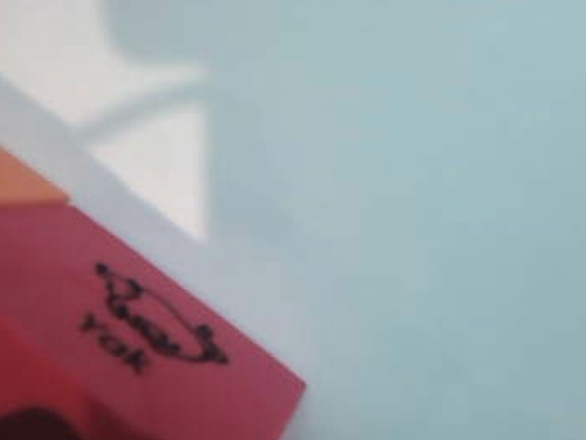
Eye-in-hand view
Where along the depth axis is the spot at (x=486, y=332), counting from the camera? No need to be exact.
13 centimeters

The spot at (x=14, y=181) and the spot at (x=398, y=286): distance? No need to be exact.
6 centimeters

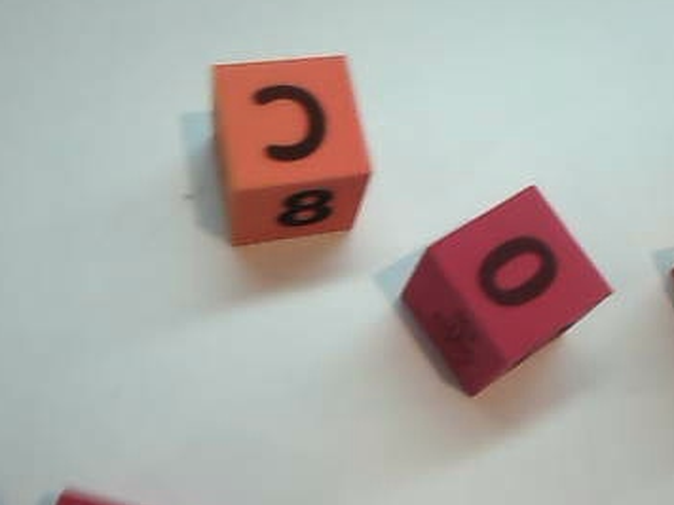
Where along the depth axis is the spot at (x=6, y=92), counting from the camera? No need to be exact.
36 centimeters

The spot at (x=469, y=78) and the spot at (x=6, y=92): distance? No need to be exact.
19 centimeters

